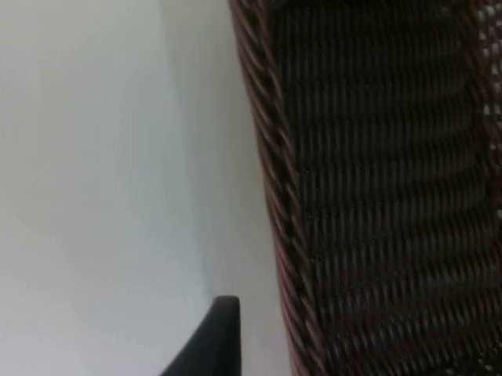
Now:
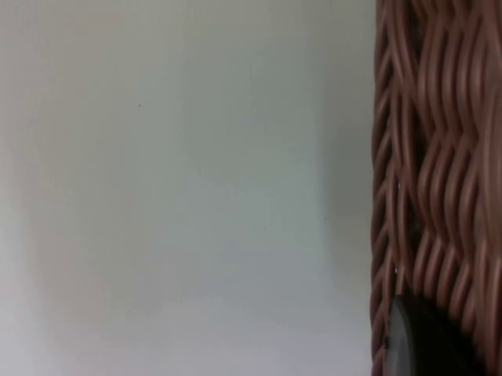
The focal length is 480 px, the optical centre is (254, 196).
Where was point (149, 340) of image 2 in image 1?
out of view
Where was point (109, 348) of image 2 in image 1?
out of view
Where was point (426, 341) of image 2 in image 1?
on the gripper
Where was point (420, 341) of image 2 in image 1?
on the gripper
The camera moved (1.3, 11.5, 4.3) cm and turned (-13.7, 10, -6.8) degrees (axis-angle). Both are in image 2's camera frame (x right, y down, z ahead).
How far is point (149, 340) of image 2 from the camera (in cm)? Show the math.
Same point in image 1: out of view, so can't triangulate
Estimated depth ≈ 27.1 cm
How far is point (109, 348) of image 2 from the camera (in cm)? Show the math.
Same point in image 1: out of view, so can't triangulate
Estimated depth ≈ 26.2 cm
